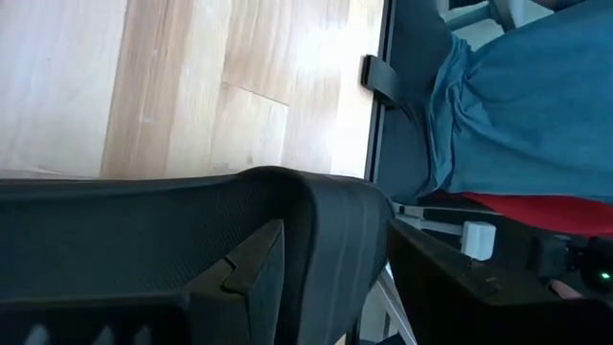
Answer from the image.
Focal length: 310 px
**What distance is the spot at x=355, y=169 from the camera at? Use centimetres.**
25.6

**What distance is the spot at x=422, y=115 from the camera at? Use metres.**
0.724

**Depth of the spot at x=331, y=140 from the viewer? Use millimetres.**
234

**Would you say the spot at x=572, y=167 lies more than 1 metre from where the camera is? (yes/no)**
No

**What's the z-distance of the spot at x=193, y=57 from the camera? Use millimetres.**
153

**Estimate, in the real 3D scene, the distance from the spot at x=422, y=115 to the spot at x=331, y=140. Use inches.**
22.1

